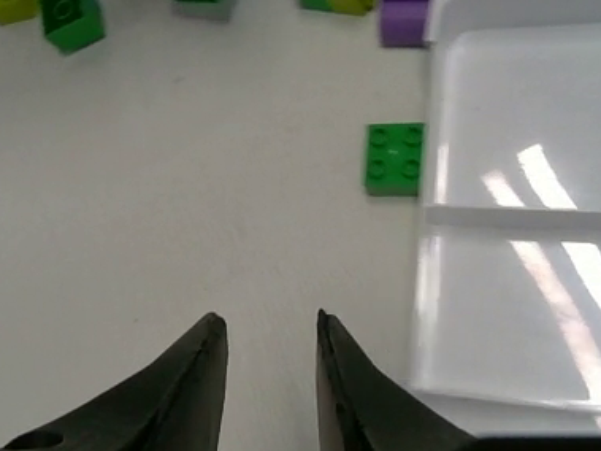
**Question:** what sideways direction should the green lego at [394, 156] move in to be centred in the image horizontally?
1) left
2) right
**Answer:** 1

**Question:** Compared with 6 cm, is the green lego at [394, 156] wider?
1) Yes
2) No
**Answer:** 2

